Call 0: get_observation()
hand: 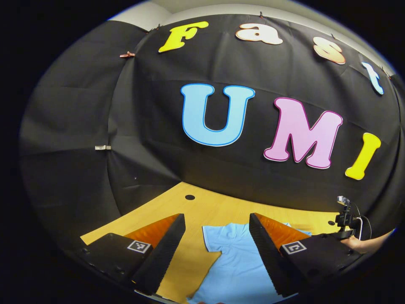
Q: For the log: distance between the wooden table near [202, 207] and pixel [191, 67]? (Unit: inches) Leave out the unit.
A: 30.2
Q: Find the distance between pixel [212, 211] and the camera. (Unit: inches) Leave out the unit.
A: 23.2
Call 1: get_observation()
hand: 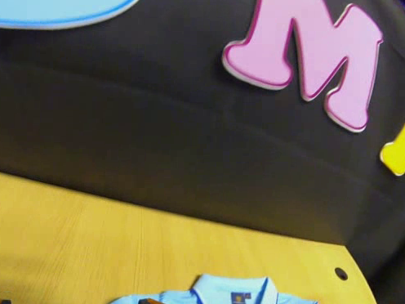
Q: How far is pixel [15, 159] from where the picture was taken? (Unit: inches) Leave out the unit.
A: 14.5
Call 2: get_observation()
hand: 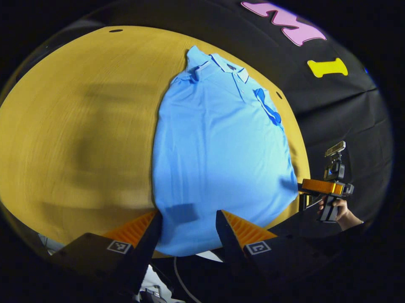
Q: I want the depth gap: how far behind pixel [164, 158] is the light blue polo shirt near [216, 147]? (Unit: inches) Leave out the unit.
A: 2.1
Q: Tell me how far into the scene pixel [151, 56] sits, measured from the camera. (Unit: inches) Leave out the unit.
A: 8.4
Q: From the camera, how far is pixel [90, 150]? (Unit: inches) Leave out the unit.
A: 4.6
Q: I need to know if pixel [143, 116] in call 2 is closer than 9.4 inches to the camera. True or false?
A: true
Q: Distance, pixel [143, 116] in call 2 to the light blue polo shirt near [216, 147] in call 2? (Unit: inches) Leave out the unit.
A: 4.9
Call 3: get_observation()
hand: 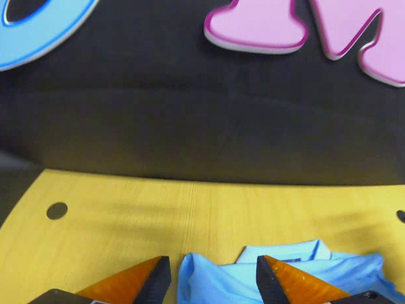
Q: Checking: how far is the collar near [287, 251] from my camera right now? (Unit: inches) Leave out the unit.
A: 11.8
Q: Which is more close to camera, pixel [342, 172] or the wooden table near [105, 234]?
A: wooden table near [105, 234]
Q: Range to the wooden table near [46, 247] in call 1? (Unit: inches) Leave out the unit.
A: 11.7
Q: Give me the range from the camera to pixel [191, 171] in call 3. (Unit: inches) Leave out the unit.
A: 15.7
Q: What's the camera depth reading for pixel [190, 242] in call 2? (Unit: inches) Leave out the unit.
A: 5.6
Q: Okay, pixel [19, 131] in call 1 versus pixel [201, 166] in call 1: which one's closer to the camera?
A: pixel [19, 131] in call 1
